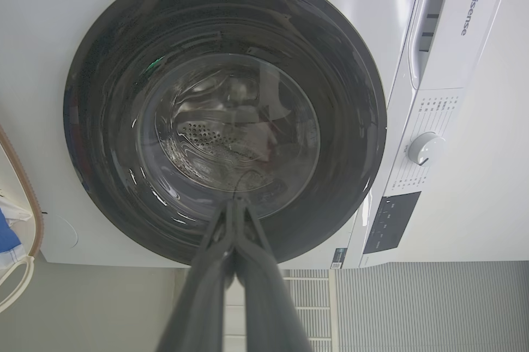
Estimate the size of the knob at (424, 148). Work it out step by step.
True size ≈ 5.7 cm
Endpoints: (416, 163), (434, 133)
Size in the image = sqrt((434 - 416)^2 + (163 - 133)^2) = 35 px
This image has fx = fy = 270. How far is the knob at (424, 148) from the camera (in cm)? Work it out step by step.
Distance from the camera = focal length * true size / size in the image = 270 * 5.7 / 35 = 44.0 cm
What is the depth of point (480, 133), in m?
0.450
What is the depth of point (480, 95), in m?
0.410
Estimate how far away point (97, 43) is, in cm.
33.6
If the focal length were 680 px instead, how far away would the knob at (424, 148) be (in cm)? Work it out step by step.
Distance from the camera = focal length * true size / size in the image = 680 * 5.7 / 35 = 110.7 cm
